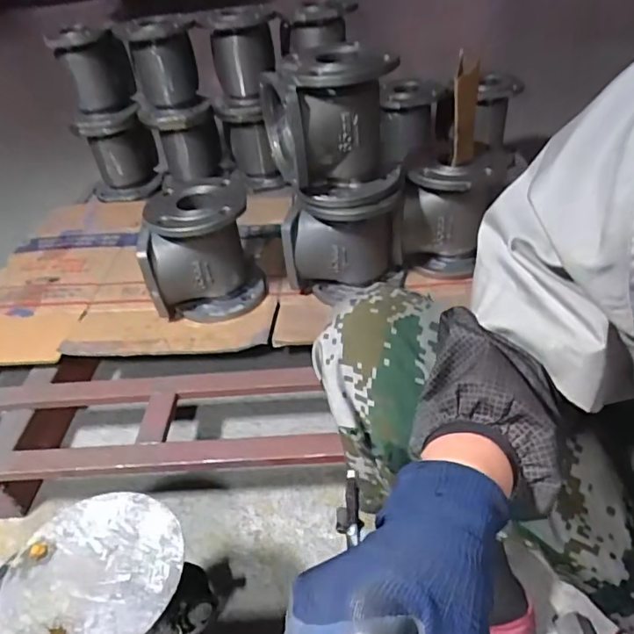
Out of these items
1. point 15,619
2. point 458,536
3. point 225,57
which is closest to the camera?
point 458,536

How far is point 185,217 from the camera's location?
0.86m

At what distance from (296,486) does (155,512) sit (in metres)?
0.32

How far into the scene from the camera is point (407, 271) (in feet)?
3.34

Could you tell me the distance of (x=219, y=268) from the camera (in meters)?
0.94

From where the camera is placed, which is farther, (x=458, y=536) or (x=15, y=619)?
(x=15, y=619)

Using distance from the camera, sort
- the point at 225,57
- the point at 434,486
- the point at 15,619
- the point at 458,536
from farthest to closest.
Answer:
the point at 225,57 > the point at 15,619 > the point at 434,486 > the point at 458,536

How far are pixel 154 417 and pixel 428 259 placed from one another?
56.8cm

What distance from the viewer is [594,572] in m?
0.41

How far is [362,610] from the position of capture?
0.662 ft

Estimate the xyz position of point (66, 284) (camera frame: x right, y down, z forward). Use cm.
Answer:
(-51.0, -6.5, 108.8)

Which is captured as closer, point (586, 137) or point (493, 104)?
point (586, 137)

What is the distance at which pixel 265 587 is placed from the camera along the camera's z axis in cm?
72.8

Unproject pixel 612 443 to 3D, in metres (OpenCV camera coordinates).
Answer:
(0.221, 0.095, 0.401)

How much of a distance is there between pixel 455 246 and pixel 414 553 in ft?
2.69

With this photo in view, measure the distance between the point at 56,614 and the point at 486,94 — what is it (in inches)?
44.99

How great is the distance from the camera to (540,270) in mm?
310

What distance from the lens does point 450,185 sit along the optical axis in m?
0.86

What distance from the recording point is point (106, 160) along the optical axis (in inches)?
51.52

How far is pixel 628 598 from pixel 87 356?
0.82 meters

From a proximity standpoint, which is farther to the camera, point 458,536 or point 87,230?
point 87,230

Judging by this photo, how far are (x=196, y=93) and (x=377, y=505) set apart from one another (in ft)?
3.53

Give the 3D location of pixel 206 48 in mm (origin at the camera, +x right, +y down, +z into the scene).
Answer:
(-238, -580, 1158)
